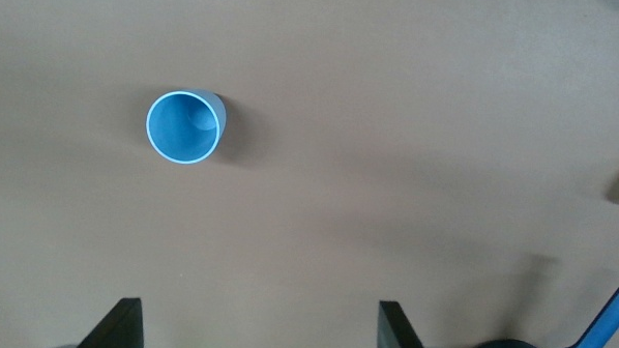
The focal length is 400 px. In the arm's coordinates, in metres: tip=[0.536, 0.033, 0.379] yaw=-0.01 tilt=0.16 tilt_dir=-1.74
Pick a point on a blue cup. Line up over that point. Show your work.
Blue cup: at (185, 123)
Where the gripper would land: (286, 132)
Offset right in the picture ≈ -0.127 m
Offset up in the picture ≈ 0.017 m
Picture right, in the arm's axes = (cos(yaw), sin(yaw)) = (cos(-0.01), sin(-0.01)) = (1.000, -0.010)
Picture up, in the arm's axes = (-sin(yaw), cos(yaw)) = (0.010, 1.000)
Move = offset right · picture right + offset up · picture up = -0.127 · (1.000, -0.010) + 0.017 · (0.010, 1.000) = (-0.127, 0.018) m
Goal = tip + move = (0.536, 0.033) + (-0.127, 0.018) = (0.409, 0.051) m
Length of the move = √((-0.127)² + 0.018²) = 0.128 m
Lined up to begin with (within 0.02 m)? 0.128 ≥ 0.02, so no
